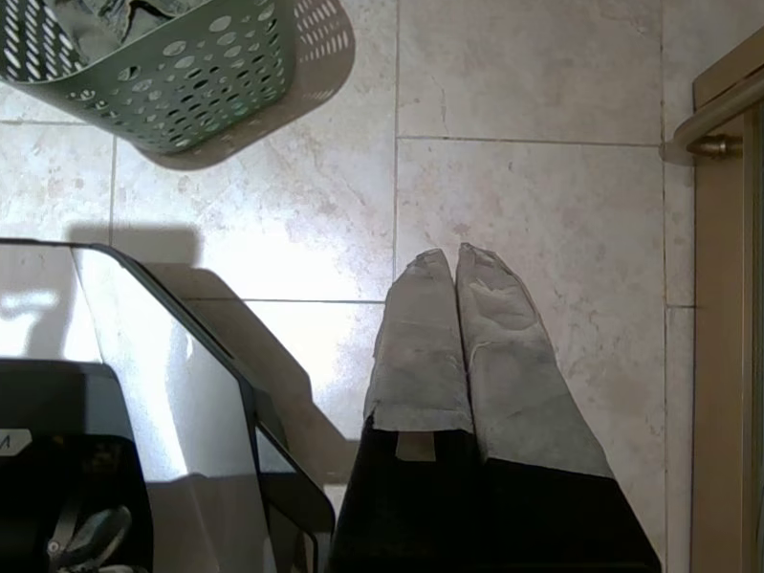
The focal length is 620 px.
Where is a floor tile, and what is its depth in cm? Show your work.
Position in the image: (529, 20)
Edges: (401, 44), (659, 44)
Apparent size = 659 - 401 = 258 px
True size ≈ 32.0 cm
Distance from the camera = focal length × true size / apparent size = 620 × 32.0 / 258 = 76.9 cm
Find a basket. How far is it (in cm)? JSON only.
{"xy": [202, 71], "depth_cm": 52.3}
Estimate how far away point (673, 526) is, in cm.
74.7
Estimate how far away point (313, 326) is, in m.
0.723
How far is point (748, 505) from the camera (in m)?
0.636
